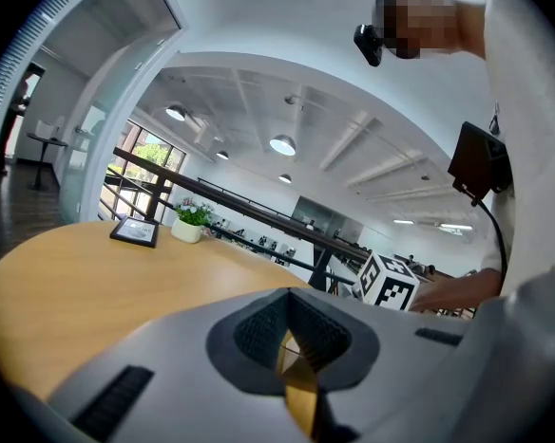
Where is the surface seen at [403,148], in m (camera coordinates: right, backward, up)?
(2.165, -1.806, 1.274)

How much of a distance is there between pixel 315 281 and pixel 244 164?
4.594 m

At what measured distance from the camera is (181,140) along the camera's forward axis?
9.692 ft

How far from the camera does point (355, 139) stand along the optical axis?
7.586 feet

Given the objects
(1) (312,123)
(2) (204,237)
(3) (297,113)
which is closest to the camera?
(2) (204,237)

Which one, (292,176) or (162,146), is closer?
(162,146)

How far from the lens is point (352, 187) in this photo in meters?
4.181

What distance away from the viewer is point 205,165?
4.533m

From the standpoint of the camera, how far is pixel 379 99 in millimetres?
515

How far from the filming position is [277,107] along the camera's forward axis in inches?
88.40

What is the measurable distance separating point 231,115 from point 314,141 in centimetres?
207.9

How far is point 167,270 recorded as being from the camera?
9.67 inches

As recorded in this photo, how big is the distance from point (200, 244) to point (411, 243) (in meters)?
5.542

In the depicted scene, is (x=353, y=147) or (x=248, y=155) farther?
(x=248, y=155)

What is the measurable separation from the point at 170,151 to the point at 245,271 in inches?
176.10

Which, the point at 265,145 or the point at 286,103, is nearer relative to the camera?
the point at 286,103

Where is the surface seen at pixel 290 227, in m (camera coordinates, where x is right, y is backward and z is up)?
(0.054, -0.604, -0.024)

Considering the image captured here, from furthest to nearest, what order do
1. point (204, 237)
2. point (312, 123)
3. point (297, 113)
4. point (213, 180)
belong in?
point (213, 180) > point (312, 123) > point (297, 113) > point (204, 237)

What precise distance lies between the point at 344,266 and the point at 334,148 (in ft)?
9.627

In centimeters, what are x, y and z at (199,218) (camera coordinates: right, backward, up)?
(-23.2, -40.0, 0.8)

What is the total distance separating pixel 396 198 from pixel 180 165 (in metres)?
6.325

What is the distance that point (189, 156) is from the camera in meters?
3.783

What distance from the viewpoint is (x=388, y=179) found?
286.9 centimetres
